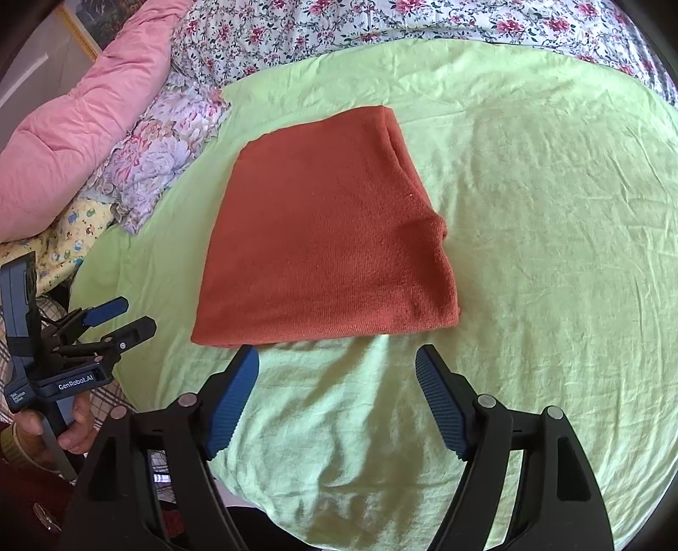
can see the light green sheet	Yes.
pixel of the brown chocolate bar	No brown chocolate bar in this image.
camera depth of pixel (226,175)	40.5 cm.
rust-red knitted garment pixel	(326,237)
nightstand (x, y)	Not visible.
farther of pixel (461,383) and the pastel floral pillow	The pastel floral pillow.
